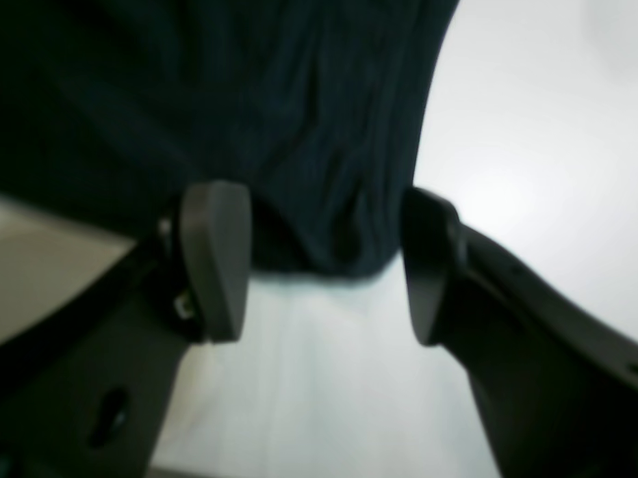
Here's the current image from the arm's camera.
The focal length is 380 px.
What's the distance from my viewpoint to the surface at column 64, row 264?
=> The depth is 15.2cm.
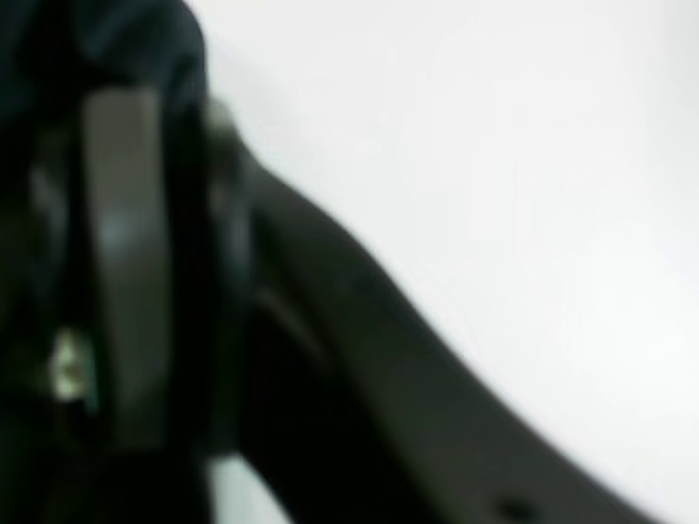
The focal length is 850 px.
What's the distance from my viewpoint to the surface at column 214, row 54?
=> The depth is 12.1cm.
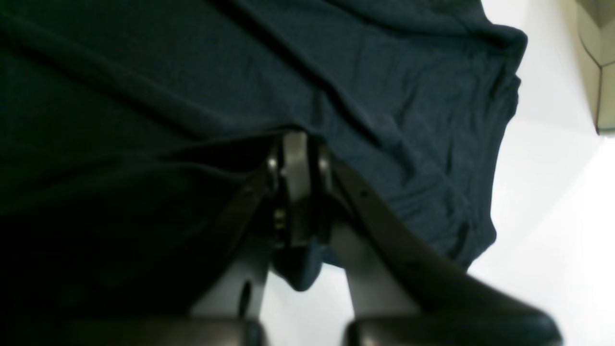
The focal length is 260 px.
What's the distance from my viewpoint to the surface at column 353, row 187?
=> The depth is 8.4cm.
